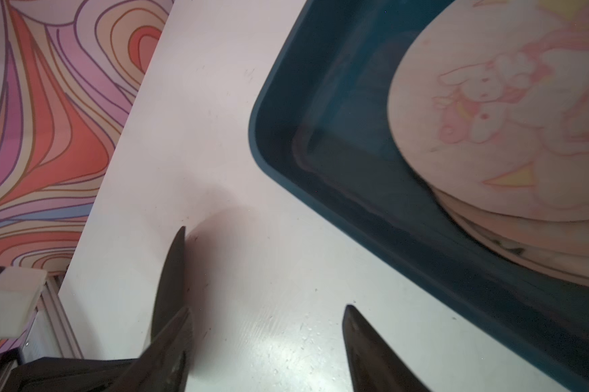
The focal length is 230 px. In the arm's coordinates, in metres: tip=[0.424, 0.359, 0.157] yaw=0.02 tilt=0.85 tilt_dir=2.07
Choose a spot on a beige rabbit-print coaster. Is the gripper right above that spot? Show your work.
Beige rabbit-print coaster: pixel (497, 94)
Spot straight below the gripper: (340, 285)
Offset right in the picture ~ 0.124 m
Offset up in the picture ~ 0.127 m
Picture right, in the arm's axes = (cos(yaw), sin(yaw)) = (cos(0.02), sin(0.02)) = (1.000, 0.020)
Picture up, in the arm's axes = (-sin(yaw), cos(yaw)) = (-0.020, 1.000)
Move = offset right * picture right + offset up * picture up = 0.124 * (1.000, 0.020) + 0.127 * (-0.020, 1.000) = (0.121, 0.129) m
Target = tip + move = (0.424, 0.359) + (0.121, 0.129) = (0.545, 0.488) m
Distance to move = sqrt(0.121**2 + 0.129**2) = 0.177 m
Lined up (within 0.02 m)? 0.177 >= 0.02, so no
